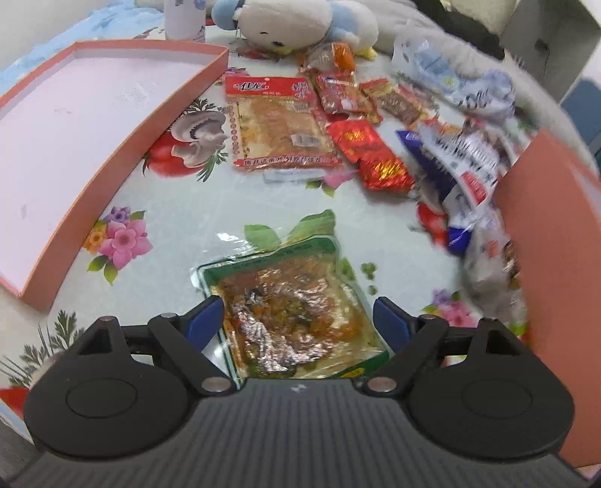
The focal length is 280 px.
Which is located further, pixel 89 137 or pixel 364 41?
pixel 364 41

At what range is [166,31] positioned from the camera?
0.279m

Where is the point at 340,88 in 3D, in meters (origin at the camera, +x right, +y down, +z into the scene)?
(0.049, -0.180, 0.309)

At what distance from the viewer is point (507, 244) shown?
189mm

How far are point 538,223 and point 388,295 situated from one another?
0.193 metres

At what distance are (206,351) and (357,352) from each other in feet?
0.303

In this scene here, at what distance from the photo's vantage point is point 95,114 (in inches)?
8.97

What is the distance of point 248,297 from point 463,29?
2.765ft

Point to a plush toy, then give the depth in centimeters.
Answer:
(293, 22), 29.6 centimeters

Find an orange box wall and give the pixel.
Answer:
(555, 244)

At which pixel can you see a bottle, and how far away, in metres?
[184,18], 0.263 metres

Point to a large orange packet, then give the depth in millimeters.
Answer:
(278,124), 266 millimeters

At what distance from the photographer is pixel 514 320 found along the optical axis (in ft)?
0.611

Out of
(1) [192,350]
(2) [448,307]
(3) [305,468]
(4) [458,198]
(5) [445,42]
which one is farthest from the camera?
(5) [445,42]

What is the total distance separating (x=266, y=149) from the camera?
0.803 feet

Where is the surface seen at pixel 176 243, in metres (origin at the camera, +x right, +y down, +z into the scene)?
(-0.085, 0.006, 0.179)

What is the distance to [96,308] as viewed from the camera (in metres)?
0.141

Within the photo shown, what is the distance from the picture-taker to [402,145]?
11.73 inches

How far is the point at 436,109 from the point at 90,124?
47.6 cm

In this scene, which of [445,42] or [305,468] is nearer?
[305,468]

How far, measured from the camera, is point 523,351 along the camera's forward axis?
2.56 inches

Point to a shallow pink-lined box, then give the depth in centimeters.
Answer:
(75, 131), 20.9 centimeters
